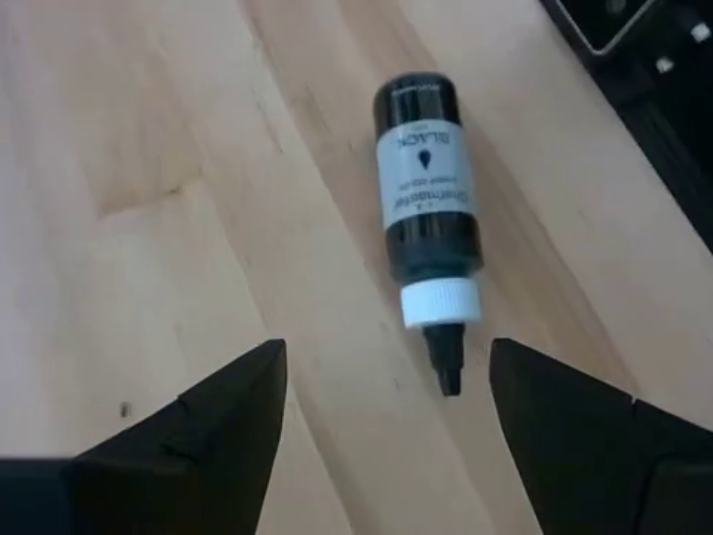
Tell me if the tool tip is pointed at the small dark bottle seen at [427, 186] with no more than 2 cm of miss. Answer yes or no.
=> no
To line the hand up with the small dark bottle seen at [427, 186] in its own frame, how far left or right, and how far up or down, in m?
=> 0.018 m right / 0.026 m up
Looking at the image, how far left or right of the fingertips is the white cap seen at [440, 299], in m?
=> 0.021 m right
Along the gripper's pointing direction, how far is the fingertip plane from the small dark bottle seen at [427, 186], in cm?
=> about 7.5 cm
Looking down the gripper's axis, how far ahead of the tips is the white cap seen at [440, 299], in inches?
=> about 2.2 in
